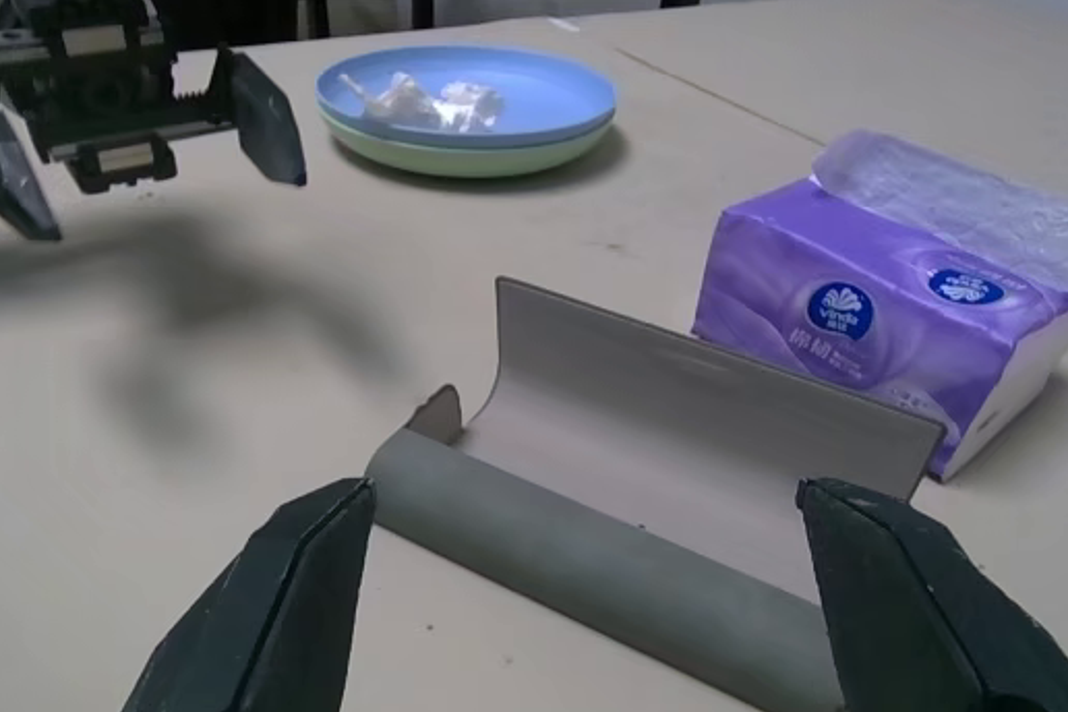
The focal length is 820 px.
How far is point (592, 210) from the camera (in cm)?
46.4
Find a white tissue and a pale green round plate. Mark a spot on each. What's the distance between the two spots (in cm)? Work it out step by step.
White tissue: pixel (1048, 241), depth ≈ 28.2 cm
Pale green round plate: pixel (475, 164), depth ≈ 46.2 cm
Offset in the image plane ≈ 22.3 cm
Depth offset = 46.2 − 28.2 = 18.0 cm
Total distance = √(offset in the image plane² + depth offset²) = √(22.3² + 18.0²) = 28.7 cm
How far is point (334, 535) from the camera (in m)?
0.108
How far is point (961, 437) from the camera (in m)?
0.282
